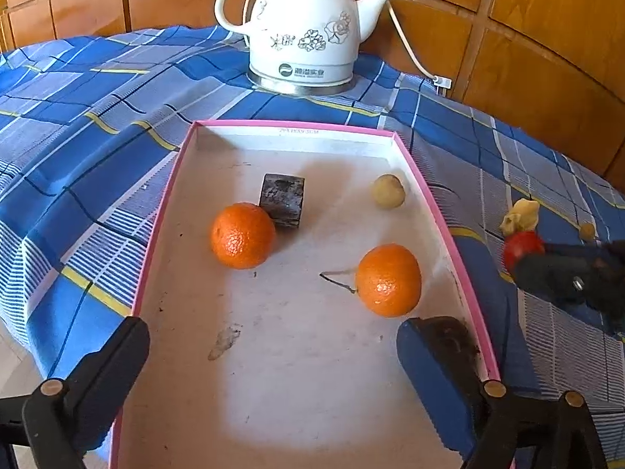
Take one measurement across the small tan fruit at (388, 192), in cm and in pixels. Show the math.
Real size ≈ 2.7 cm
Endpoints: (379, 176), (396, 207)
Size in the image = √((396 - 379)² + (207 - 176)²) = 35 px
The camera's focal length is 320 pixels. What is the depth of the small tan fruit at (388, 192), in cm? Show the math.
Depth = focal length × real size / size in the image = 320 × 2.7 / 35 = 24.7 cm
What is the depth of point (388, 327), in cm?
17.8
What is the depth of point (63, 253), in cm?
20.0
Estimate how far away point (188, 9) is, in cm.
56.8
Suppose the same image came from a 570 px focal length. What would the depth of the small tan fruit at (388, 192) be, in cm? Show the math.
Depth = focal length × real size / size in the image = 570 × 2.7 / 35 = 44.0 cm
